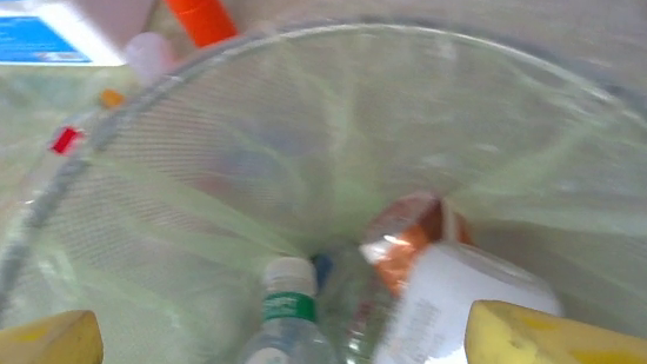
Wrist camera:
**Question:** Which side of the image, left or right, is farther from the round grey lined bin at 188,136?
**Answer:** right

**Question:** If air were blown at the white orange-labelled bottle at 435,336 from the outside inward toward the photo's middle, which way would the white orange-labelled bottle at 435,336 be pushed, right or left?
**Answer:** left

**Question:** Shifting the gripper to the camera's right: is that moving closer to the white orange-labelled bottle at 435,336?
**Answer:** yes

